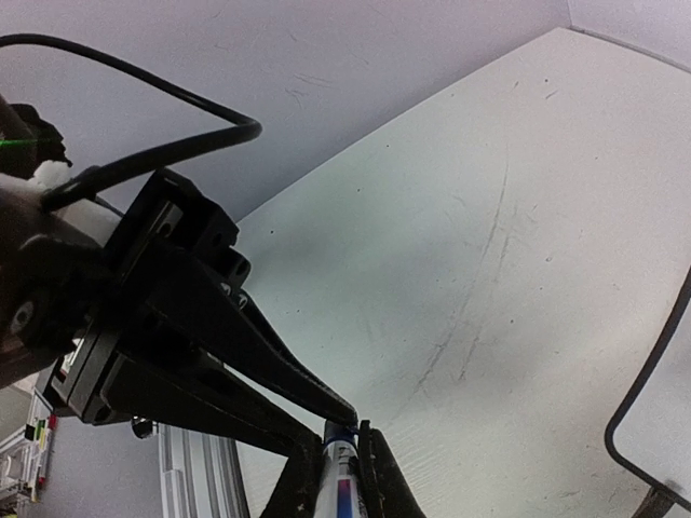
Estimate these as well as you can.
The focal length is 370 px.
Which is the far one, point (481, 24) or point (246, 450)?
Point (481, 24)
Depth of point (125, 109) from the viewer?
43 centimetres
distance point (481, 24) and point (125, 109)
55 centimetres
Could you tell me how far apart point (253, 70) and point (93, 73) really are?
23 centimetres
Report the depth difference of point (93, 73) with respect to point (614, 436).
23 centimetres
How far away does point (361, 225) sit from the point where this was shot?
42 centimetres
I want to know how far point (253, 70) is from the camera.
45 centimetres
